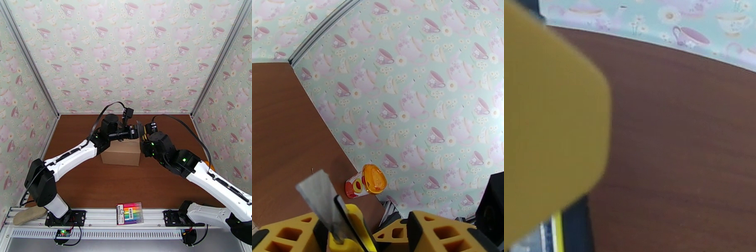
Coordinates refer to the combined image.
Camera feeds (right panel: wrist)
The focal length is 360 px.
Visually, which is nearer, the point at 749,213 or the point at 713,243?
the point at 713,243

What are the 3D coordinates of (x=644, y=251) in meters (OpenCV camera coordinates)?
(0.019, 0.134, 0.367)

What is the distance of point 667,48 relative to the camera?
57.1cm

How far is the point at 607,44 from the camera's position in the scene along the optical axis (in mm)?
555

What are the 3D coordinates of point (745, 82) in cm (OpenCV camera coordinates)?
(19.5, -7.4, 55.4)

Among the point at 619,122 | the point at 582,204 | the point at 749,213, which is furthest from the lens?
the point at 619,122

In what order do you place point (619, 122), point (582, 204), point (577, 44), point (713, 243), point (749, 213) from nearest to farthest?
point (582, 204)
point (713, 243)
point (749, 213)
point (619, 122)
point (577, 44)

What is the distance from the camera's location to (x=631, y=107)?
19.06 inches

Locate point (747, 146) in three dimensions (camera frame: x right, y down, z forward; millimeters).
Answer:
(168, 24, 476)

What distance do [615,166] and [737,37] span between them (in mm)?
332

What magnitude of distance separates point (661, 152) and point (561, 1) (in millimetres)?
320

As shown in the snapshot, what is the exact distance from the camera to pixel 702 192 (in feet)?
1.39

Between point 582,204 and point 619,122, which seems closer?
point 582,204

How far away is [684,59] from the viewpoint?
1.837 ft

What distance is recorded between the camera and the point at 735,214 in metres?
0.41

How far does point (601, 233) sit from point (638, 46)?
31.5 cm

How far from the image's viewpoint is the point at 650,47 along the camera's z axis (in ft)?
1.86

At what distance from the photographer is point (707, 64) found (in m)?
0.56

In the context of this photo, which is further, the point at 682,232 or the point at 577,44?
the point at 577,44

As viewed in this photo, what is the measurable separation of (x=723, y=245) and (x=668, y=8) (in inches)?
14.79

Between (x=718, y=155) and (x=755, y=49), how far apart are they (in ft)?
0.80

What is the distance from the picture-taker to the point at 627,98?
493 millimetres

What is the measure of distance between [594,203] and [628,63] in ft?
0.78
